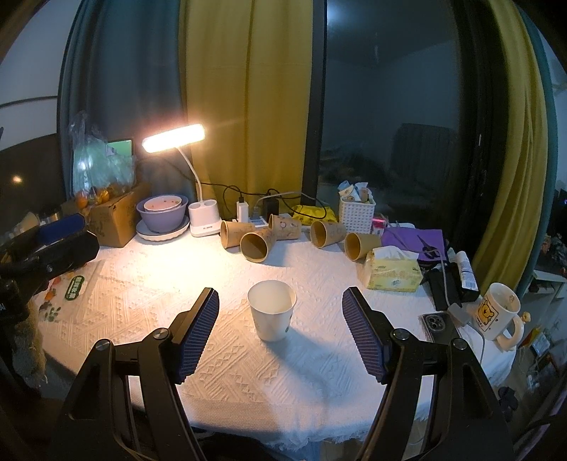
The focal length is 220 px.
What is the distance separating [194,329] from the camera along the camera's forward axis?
80mm

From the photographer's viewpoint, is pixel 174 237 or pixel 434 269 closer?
pixel 434 269

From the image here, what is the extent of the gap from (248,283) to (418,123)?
0.923 metres

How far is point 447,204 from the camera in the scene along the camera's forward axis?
3.018 feet

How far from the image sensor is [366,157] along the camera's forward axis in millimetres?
733

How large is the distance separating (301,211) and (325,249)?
137 millimetres

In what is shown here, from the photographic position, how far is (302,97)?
0.489 meters

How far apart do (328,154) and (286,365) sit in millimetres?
644

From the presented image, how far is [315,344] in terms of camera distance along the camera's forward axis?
31.2 centimetres

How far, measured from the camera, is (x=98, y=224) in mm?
452

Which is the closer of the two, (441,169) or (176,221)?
(176,221)

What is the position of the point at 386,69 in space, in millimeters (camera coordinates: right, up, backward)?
(412, 635, -596)

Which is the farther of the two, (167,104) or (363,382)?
(167,104)

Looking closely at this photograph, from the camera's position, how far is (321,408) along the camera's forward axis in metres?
0.212

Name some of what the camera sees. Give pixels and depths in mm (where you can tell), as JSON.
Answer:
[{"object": "bear mug", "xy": [498, 312]}, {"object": "white basket", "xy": [356, 213], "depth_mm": 588}, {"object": "cardboard box", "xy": [117, 216], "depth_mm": 465}, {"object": "lit desk lamp", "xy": [173, 138], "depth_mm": 417}, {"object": "phone", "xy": [437, 326], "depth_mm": 299}, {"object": "tissue pack", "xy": [393, 270], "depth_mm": 403}]

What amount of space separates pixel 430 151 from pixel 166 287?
1118 millimetres

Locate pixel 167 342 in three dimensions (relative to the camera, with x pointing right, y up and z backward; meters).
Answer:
(-0.044, -0.042, -0.068)

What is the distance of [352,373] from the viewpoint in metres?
0.260
